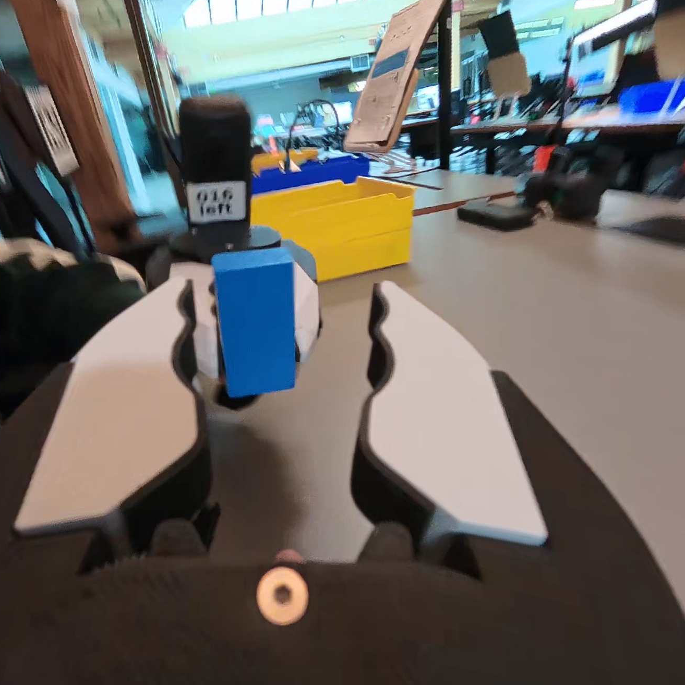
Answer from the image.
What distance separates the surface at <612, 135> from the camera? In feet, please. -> 6.8 ft.
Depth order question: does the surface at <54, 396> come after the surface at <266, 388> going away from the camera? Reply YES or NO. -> NO.
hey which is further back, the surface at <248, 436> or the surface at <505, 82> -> The surface at <505, 82>.
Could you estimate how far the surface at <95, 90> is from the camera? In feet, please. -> 5.0 ft.
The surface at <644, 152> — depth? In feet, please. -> 6.4 ft.
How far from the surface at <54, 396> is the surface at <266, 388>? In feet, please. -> 0.3 ft.
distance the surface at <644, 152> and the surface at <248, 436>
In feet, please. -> 7.6 ft.
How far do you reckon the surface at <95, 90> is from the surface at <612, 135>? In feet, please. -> 7.6 ft.
